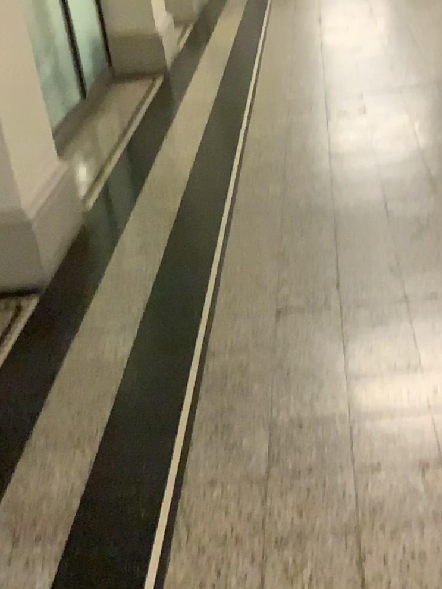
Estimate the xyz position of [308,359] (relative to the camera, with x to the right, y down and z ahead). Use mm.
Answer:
(253, 186, 2766)

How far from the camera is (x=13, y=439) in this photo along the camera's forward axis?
2.64 metres

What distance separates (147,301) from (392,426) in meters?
1.15

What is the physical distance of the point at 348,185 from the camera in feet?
13.2

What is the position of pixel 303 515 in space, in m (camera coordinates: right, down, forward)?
(0.18, 0.49, 2.16)

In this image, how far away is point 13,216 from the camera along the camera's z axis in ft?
11.0

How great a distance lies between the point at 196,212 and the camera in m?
4.01

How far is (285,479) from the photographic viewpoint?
229 centimetres

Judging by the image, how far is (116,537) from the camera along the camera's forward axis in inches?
86.2

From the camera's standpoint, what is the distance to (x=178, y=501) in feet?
7.45

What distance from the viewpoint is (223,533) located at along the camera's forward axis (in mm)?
2149

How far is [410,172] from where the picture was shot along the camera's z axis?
4072 mm

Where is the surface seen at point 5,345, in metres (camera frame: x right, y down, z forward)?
(-0.71, 0.17, 3.15)
